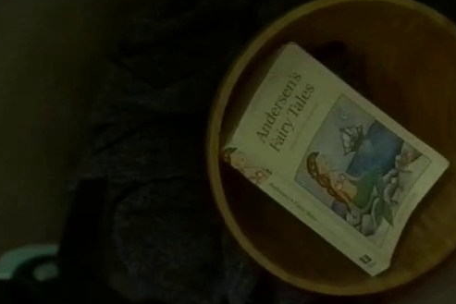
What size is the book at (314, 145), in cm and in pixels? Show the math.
Real span ≈ 19.7 cm
Endpoints: (250, 96), (409, 218)
Span in pixels = √((409 - 250)² + (218 - 96)²) = 200 px
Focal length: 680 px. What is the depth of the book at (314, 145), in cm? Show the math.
Depth = focal length · real span / span in pixels = 680 · 19.7 / 200 = 67.0 cm
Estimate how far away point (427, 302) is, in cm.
65.5
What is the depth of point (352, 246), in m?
0.649
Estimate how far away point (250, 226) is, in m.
0.645
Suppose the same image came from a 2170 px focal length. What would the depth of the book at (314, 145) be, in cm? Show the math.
Depth = focal length · real span / span in pixels = 2170 · 19.7 / 200 = 213.7 cm
